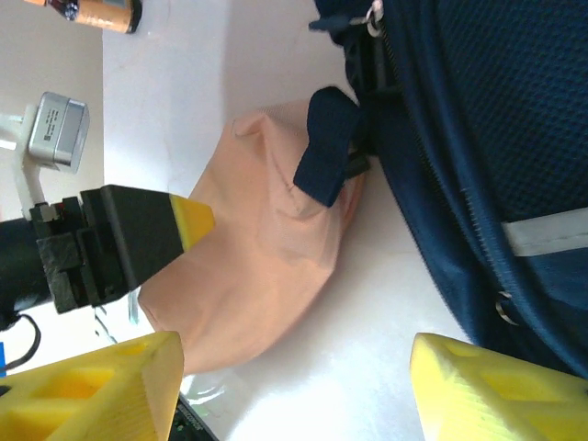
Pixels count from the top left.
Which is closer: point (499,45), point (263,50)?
Point (499,45)
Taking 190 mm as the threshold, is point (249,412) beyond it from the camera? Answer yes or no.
Yes
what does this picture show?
a wrist camera view of a robot workspace, with grippers near a peach cloth and a navy blue bag on a white surface.
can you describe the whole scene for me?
a navy bag with zippers and a grey strip lies on a white surface, next to a crumpled peach cloth. a black gripper with a yellow tip reaches in from the left, and two yellow fingers poke in at the bottom edge. part of a brown bottle or similar item with a label is in the top left corner.
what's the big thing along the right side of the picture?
it's a navy blue fabric bag with zippers.
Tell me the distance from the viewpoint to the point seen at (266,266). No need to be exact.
230 mm
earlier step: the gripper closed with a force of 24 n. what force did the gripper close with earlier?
it closed with a force of 24 n.
